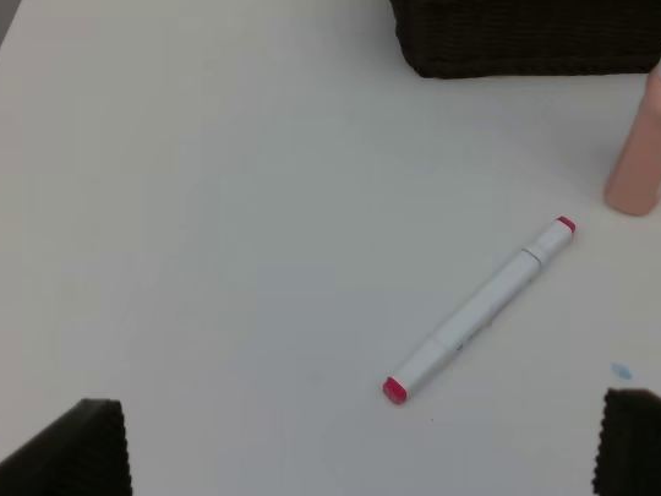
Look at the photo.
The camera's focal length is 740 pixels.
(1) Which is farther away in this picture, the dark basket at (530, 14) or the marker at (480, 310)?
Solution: The dark basket is farther.
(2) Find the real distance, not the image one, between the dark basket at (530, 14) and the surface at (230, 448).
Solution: Straight line: 11.9 inches.
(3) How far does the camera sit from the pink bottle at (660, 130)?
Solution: Looks like 14.6 inches.
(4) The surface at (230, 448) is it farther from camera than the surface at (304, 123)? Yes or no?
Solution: No
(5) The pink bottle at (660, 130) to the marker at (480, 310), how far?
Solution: My estimate is 5.0 inches.
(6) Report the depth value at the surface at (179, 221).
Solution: About 17.5 inches from the camera.
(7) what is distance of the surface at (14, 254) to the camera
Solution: Somewhere near 17.2 inches.
